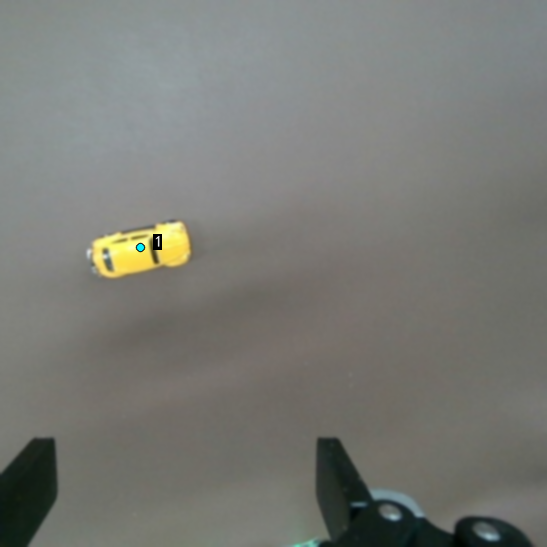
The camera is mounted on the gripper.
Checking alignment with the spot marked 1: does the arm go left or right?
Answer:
Left!
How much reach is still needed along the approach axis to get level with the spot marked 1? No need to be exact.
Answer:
12 inches along the approach axis.
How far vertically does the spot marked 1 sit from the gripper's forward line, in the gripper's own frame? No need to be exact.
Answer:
Move 3 inches up.
